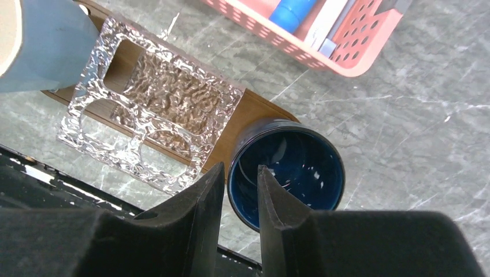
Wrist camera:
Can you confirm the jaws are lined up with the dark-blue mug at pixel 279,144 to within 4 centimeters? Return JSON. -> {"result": false}
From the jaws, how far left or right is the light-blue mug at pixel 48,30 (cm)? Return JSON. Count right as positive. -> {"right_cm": -11.5}
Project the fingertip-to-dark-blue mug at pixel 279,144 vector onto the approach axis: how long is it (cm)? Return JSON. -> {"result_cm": 8.0}
